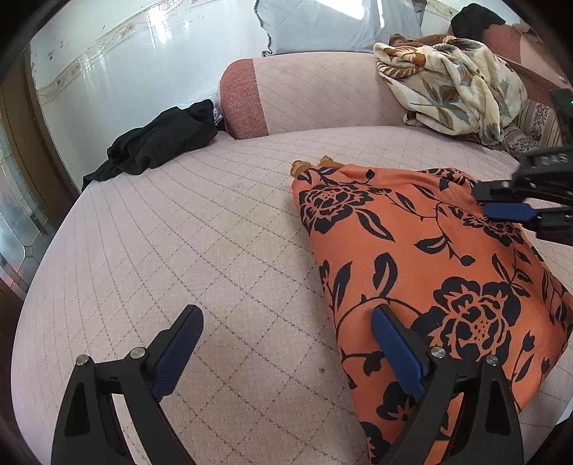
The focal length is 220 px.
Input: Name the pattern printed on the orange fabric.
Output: Black flowers, leaves and vines
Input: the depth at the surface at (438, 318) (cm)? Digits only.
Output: 9.0
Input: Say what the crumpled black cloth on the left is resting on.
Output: The crumpled black cloth is resting on the pale padded seat.
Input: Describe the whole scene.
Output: Black gripper fingers reach over a pale, padded seat with an orange garment spread on the right and a dark cloth on the left. A long cushion lies along the back, with a bunched-up patterned cloth on it and a shiny, silvery item behind.
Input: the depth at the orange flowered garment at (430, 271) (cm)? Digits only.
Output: 11.2
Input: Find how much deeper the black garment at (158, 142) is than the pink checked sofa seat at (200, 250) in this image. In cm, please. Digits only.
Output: 14.1
